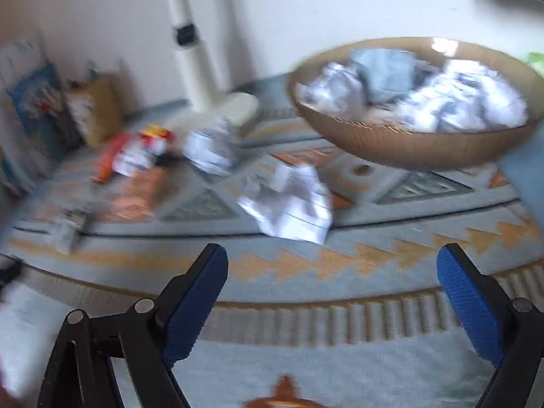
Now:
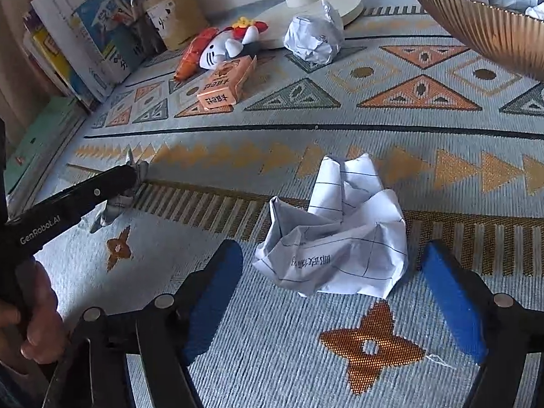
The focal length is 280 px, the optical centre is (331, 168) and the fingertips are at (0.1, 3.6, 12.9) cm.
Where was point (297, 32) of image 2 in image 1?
[200, 148]
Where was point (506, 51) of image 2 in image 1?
[373, 155]
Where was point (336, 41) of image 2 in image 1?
[234, 155]
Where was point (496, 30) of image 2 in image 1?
[360, 142]
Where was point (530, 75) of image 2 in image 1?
[402, 168]
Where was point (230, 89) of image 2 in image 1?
[144, 200]
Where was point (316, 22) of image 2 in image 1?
[215, 139]
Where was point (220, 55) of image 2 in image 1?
[135, 164]
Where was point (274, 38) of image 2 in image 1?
[182, 148]
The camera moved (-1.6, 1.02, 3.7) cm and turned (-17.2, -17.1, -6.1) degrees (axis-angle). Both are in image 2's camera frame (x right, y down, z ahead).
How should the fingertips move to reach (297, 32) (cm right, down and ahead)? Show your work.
Same point in image 1: (200, 148)
Lens distortion: too large to triangulate
Depth by eye ≈ 22.1 cm
Right of the camera ≈ -2.9 cm
Down from the camera ≈ -11.8 cm
Offset = (right, down, depth) - fingertips = (-2.9, -11.8, 22.1) - (0.1, 3.6, 12.9) = (-3.0, -15.4, 9.2) cm
Between the fingers? no
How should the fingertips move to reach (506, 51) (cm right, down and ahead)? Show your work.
Same point in image 1: (373, 155)
Lens distortion: too large to triangulate
Depth by eye ≈ 13.2 cm
Right of the camera ≈ 10.4 cm
Down from the camera ≈ -7.0 cm
Offset = (right, down, depth) - fingertips = (10.4, -7.0, 13.2) - (0.1, 3.6, 12.9) = (10.3, -10.6, 0.3) cm
Between the fingers? no
